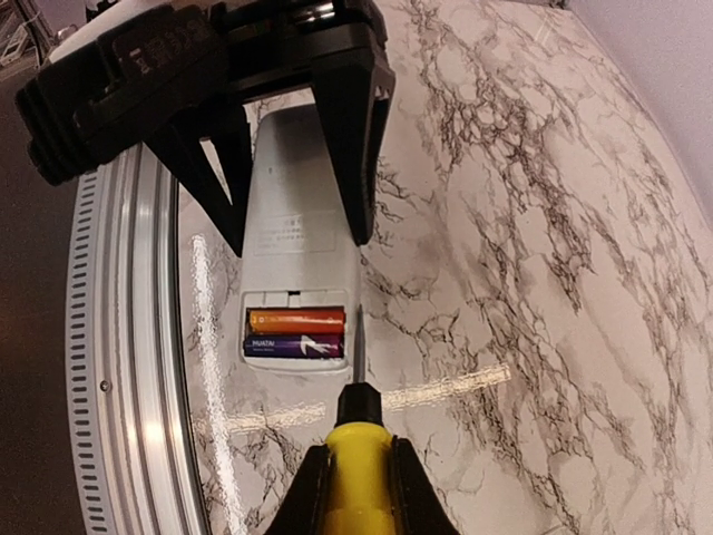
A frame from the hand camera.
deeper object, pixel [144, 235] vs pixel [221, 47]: Pixel [144, 235].
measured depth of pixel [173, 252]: 35.1 centimetres.
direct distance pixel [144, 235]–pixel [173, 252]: 4.2 centimetres.
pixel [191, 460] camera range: 28.4 centimetres.
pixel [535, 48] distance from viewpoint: 49.5 centimetres.
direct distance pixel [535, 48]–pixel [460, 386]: 52.3 centimetres.
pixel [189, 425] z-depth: 29.6 centimetres.
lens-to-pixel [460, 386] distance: 31.7 centimetres.
